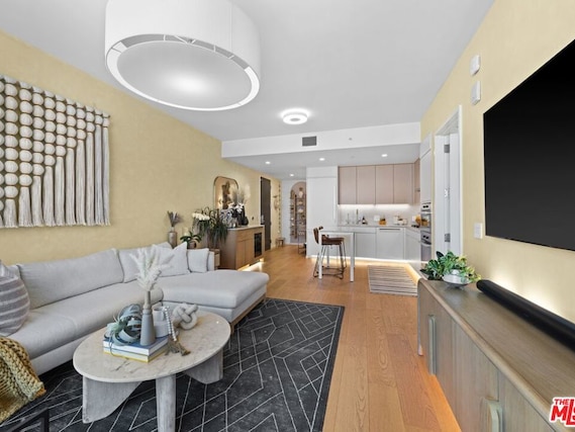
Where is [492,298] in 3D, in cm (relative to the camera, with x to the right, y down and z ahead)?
(127, 51, 168)

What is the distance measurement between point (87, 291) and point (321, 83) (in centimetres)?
350

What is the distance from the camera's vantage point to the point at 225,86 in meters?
1.85

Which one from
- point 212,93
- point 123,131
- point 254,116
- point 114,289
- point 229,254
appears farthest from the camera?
point 229,254

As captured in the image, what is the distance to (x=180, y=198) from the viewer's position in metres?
4.46

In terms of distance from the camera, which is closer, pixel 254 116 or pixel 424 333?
pixel 424 333

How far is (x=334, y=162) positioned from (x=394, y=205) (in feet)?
6.56

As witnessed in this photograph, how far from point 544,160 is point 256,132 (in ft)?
14.6

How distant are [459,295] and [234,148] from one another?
4938 millimetres

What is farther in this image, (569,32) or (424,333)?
(424,333)

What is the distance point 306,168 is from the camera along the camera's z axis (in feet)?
23.8

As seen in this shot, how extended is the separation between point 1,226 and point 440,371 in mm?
3612

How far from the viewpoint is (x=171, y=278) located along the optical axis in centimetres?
313

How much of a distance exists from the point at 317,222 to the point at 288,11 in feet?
18.1

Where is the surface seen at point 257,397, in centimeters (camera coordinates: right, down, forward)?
(-21, 125, 178)

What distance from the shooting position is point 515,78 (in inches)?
67.0

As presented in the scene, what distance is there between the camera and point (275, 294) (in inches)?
158

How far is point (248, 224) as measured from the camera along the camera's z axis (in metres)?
6.32

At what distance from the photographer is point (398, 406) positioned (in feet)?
5.75

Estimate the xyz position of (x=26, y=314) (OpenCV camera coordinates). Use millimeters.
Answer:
(-1934, 724, 1826)

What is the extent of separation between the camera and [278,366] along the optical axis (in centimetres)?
215

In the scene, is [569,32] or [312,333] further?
[312,333]

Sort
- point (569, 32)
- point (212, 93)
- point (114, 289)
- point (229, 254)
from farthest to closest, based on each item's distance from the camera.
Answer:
point (229, 254)
point (114, 289)
point (212, 93)
point (569, 32)
